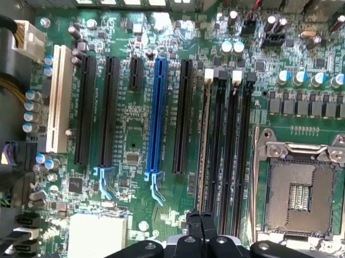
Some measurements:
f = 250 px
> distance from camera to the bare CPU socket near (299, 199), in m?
0.188
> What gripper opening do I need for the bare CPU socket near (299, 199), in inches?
1.9
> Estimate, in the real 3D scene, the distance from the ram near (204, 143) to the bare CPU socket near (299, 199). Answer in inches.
3.3
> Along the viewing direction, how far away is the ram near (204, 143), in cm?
19.3
